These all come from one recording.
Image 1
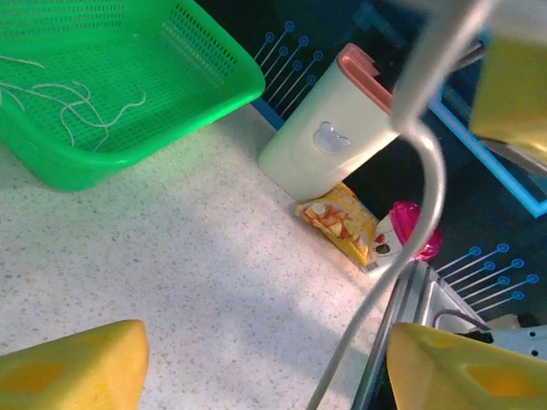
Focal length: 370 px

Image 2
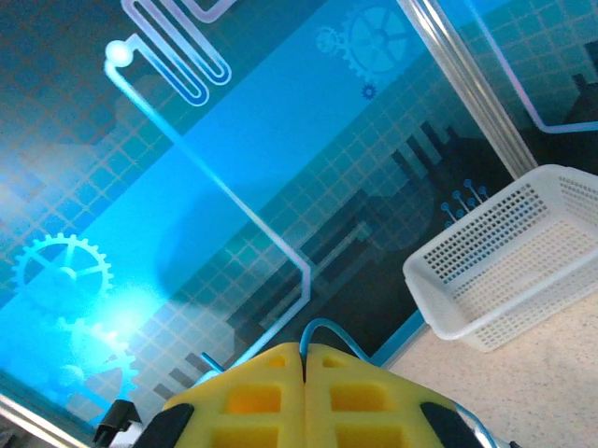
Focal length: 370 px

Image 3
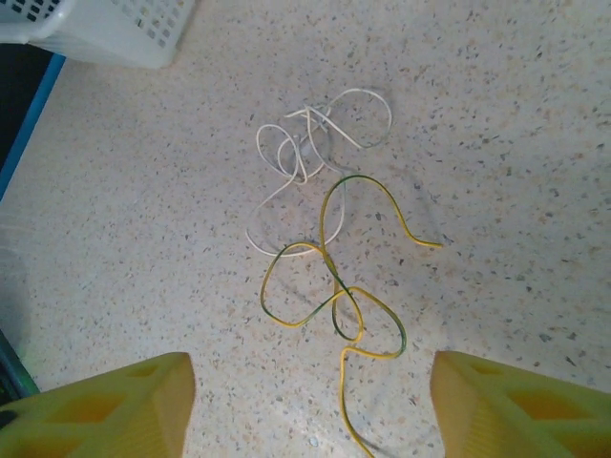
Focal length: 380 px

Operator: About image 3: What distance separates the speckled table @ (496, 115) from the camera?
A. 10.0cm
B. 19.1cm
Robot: B.
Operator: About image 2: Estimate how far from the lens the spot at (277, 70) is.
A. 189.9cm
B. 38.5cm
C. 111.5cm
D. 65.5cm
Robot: D.
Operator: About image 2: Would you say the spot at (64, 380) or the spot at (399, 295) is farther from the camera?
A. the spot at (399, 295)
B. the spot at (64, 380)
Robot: A.
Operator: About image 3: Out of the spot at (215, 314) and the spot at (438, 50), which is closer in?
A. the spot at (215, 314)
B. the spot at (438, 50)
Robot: B.
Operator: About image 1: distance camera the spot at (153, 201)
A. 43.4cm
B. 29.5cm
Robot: A.
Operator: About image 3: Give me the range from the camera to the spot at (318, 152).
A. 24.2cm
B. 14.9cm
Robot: A.
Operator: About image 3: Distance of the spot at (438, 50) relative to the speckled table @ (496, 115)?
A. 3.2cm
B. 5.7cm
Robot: B.
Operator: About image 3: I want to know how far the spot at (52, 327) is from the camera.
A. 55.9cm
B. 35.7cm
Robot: B.
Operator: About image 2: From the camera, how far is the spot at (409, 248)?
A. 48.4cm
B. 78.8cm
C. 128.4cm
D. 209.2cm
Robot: B.
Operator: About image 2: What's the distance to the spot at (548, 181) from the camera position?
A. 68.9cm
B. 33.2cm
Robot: A.
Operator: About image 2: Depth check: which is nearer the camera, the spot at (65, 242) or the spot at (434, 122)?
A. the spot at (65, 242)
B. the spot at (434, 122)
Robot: A.
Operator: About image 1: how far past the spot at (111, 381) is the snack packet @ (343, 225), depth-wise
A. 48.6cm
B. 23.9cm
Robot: A.
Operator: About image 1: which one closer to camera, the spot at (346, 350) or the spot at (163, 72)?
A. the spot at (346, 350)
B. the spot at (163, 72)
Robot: A.
